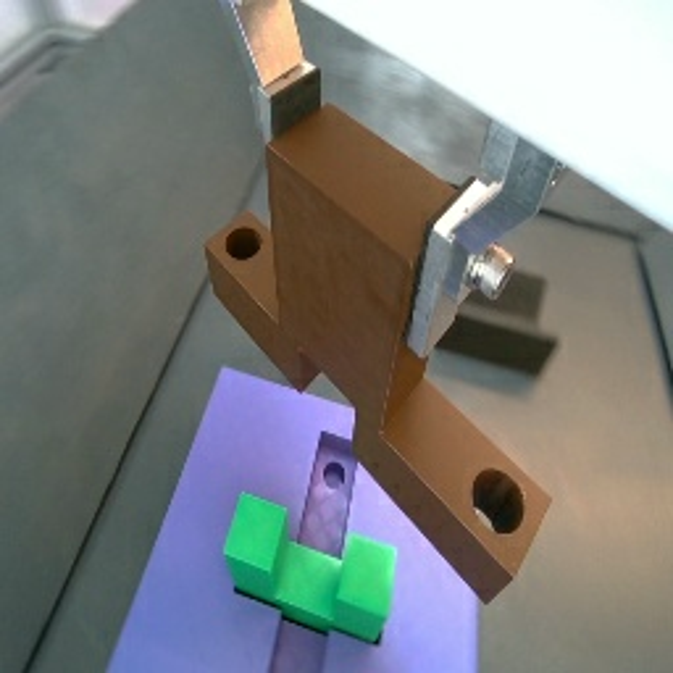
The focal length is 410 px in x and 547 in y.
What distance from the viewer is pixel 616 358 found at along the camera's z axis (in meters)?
0.468

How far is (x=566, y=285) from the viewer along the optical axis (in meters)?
0.523

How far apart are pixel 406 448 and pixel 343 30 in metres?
0.565

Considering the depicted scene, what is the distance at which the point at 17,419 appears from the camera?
1.035 ft

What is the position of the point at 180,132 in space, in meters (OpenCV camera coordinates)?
(-0.179, -0.187, 0.495)

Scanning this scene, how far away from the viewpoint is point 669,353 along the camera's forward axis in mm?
469

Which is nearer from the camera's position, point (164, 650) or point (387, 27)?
point (387, 27)

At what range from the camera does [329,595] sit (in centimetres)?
27.6

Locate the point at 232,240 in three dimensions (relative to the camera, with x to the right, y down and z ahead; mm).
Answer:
(-55, -43, 237)

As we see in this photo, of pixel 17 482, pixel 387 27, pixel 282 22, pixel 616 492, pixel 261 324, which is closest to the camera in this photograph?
pixel 387 27

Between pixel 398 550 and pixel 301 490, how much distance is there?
0.080m

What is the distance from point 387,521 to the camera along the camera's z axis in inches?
12.31

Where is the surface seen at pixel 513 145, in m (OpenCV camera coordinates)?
(0.042, -0.033, 0.093)

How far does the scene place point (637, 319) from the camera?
1.641 ft

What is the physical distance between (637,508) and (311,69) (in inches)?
16.69

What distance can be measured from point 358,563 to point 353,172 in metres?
0.178

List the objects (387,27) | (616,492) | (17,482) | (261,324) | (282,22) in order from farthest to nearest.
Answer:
(616,492) > (17,482) > (261,324) > (282,22) > (387,27)

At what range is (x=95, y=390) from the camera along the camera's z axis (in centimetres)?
36.5

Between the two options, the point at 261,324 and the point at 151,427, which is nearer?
the point at 261,324

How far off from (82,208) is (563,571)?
50.0 cm

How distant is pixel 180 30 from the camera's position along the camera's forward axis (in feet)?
1.709

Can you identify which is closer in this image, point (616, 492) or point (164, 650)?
point (164, 650)

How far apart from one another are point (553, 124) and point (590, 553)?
0.391 metres
